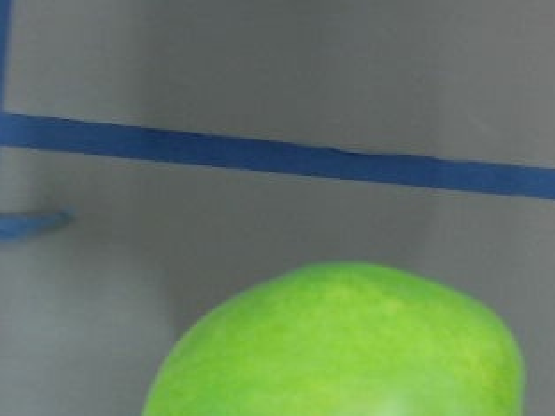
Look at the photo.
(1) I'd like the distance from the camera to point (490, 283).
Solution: Roughly 273 millimeters from the viewpoint.
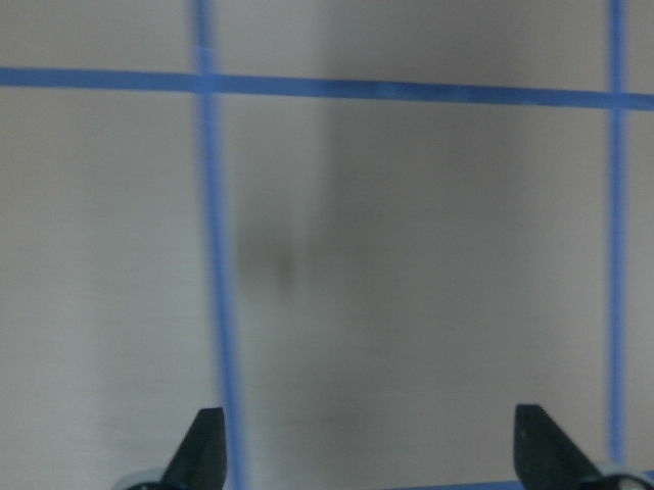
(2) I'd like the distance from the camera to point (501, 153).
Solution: Roughly 280 millimeters from the viewpoint.
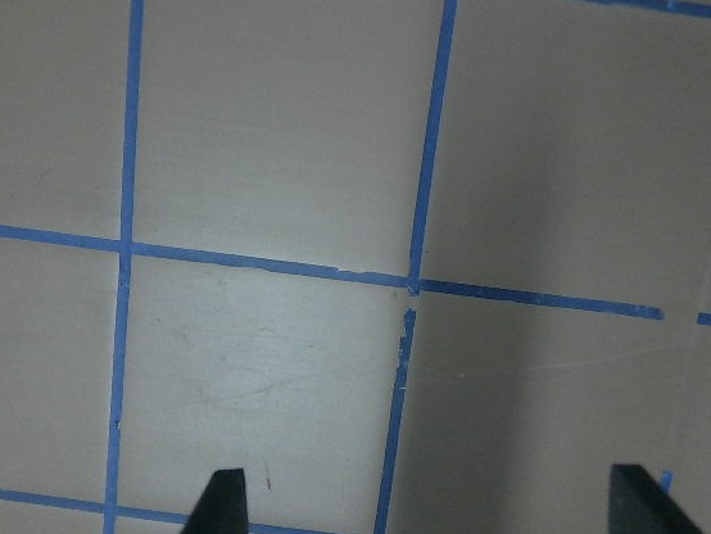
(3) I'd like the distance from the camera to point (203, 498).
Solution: Roughly 131 millimeters from the viewpoint.
